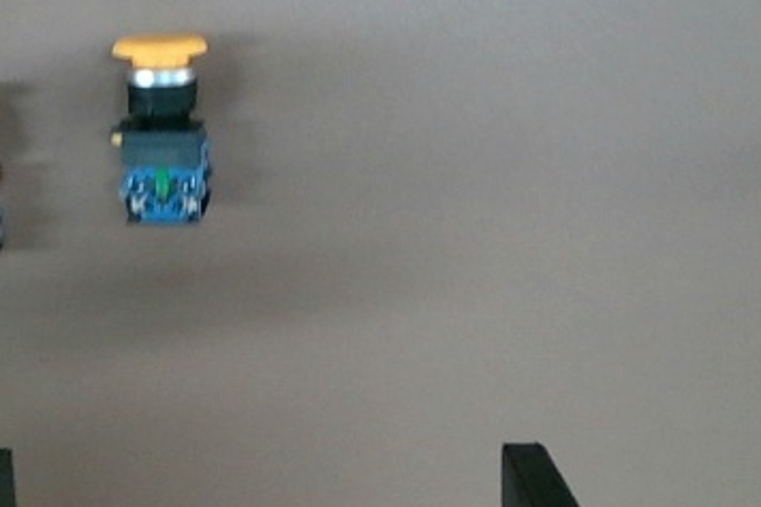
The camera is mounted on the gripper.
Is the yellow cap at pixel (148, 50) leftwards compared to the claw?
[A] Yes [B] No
[A] Yes
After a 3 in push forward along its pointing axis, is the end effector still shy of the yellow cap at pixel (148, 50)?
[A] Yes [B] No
[A] Yes
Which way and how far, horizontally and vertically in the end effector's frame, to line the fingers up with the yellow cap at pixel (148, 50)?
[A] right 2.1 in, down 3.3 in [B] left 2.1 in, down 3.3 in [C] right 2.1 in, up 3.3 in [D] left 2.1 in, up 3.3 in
[D] left 2.1 in, up 3.3 in
